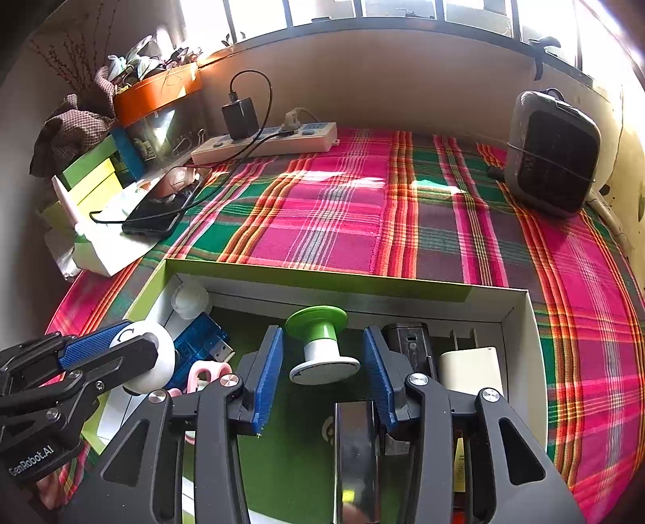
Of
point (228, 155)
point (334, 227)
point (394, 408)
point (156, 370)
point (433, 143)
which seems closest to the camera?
point (394, 408)

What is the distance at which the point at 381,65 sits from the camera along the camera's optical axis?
0.998 ft

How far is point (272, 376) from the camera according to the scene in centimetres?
8.9

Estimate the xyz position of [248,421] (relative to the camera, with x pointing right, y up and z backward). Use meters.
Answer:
(-0.022, -0.046, -0.064)

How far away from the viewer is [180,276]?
17.0 cm

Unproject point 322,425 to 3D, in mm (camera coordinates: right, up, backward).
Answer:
(1, -78, -109)

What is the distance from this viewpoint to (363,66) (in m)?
0.317

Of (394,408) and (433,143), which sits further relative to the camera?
(433,143)

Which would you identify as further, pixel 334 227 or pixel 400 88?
pixel 400 88

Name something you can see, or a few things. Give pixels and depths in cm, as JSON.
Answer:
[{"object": "box", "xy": [322, 278], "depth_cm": 13.3}, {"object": "white plug", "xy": [469, 369], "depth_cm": 9.6}, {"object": "blue USB stick", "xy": [199, 343], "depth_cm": 13.2}, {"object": "black block", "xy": [409, 343], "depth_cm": 11.1}, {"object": "green-topped spool", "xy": [320, 343], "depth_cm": 11.2}]

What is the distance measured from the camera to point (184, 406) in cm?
6.5

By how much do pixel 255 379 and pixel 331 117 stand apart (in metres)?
0.472

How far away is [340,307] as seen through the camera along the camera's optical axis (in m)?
0.143

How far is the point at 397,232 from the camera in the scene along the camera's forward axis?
0.195 metres

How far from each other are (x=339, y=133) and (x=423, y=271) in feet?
1.013

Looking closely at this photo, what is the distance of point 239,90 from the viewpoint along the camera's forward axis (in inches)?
16.47

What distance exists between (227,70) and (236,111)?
0.219 metres

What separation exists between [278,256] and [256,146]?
0.230 meters
